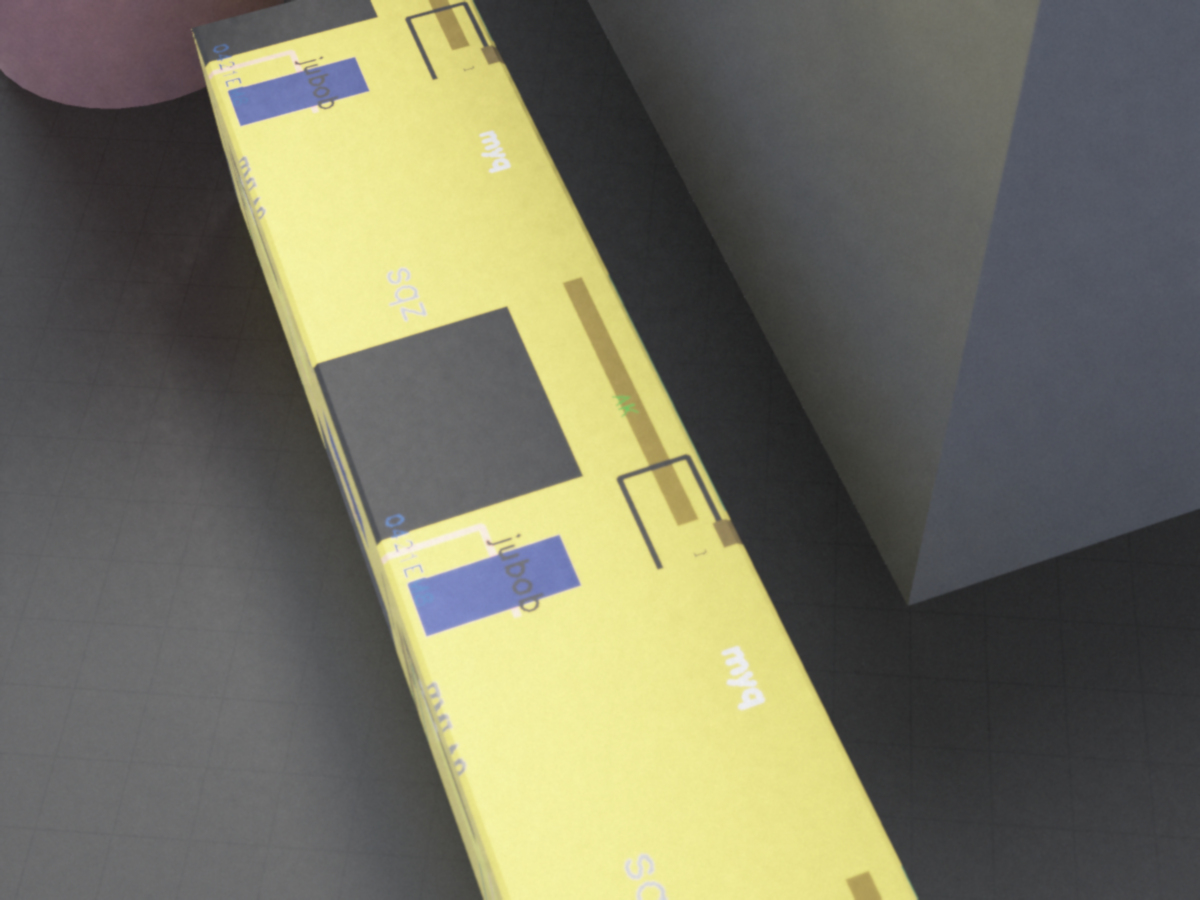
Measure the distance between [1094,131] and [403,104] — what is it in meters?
0.12

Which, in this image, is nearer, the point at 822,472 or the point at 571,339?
the point at 571,339

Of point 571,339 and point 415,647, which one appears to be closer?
point 415,647

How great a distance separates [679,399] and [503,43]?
0.09 m

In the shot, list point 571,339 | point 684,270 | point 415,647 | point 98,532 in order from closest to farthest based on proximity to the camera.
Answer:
point 415,647
point 571,339
point 98,532
point 684,270

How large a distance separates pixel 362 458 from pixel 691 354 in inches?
3.03

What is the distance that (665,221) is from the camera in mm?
321

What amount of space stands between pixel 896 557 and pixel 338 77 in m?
0.11

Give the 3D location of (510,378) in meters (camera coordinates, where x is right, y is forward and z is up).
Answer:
(-0.012, 0.252, 0.010)

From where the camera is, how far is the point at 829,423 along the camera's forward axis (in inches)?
11.26

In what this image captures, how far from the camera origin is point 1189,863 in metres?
0.25

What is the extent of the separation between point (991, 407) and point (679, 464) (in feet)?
0.13

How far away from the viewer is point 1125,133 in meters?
0.20

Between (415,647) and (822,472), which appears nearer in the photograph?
(415,647)

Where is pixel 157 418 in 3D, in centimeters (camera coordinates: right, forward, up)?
(-7.1, 29.9, 0.5)

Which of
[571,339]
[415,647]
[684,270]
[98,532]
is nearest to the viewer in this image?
[415,647]

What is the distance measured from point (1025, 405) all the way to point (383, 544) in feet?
0.28

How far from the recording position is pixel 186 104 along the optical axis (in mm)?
340

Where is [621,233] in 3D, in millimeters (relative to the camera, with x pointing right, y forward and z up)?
(4, 319, 37)

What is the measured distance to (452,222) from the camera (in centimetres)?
26.8

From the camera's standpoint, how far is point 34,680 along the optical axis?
10.70 inches

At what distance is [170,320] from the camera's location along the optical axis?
12.23 inches

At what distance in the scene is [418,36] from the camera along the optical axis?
11.46 inches
